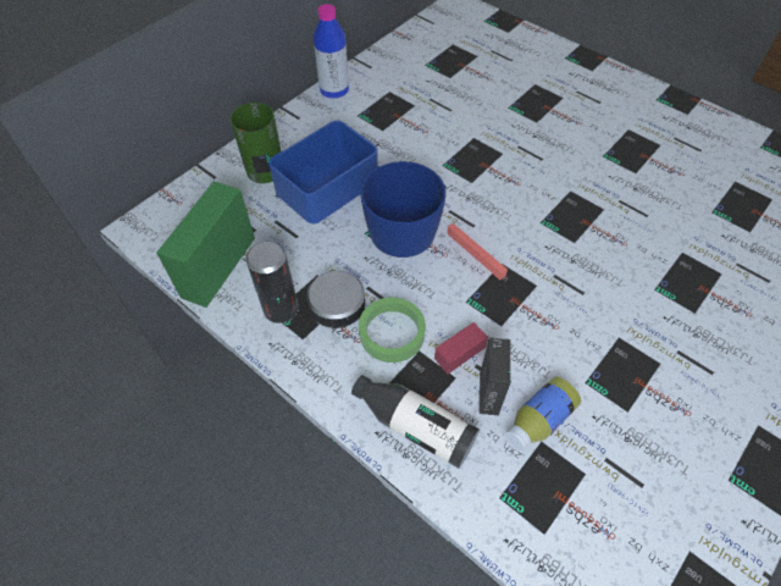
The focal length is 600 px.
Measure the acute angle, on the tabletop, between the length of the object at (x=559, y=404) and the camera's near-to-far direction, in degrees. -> 48
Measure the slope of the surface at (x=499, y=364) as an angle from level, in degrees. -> 0
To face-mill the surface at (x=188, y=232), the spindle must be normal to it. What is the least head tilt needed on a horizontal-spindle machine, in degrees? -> 90
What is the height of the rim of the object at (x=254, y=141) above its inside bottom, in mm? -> 114
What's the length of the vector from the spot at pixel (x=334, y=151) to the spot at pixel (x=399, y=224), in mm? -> 288
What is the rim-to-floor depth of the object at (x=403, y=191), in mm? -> 87
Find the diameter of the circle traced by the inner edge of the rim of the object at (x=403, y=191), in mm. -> 123
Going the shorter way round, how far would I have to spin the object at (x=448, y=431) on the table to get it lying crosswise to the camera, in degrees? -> 32
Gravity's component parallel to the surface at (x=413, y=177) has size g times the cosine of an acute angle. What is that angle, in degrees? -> 5
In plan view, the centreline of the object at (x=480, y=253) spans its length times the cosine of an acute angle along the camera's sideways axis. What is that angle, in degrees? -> 50
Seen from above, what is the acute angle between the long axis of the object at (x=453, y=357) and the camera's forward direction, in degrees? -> 54
